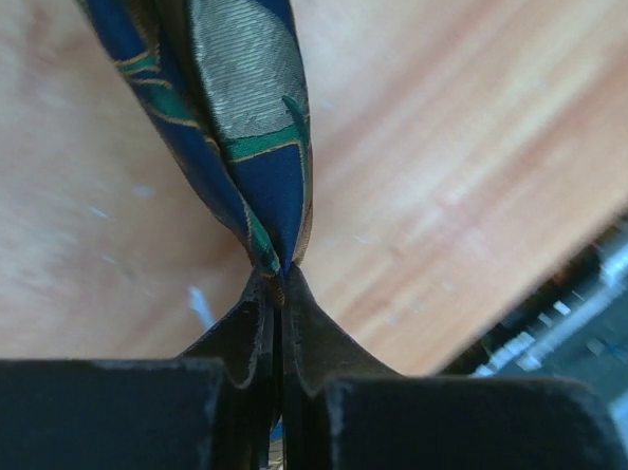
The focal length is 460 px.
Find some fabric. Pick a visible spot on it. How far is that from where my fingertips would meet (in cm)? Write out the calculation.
Where the fingertips would meet: at (278, 274), depth: about 14.9 cm
Fabric: at (223, 100), depth: about 10.2 cm
Ahead = object depth - fingertip depth = 10.2 - 14.9 = -4.7 cm
Right of the fingertips: about -1.2 cm
Down from the fingertips: about -4.4 cm
Total distance = sqrt(ahead^2 + right^2 + down^2) = sqrt((-4.7)^2 + (-1.2)^2 + (-4.4)^2) = 6.5 cm
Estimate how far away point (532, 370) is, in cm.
24.2
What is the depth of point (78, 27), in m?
0.110
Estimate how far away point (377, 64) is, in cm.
13.7
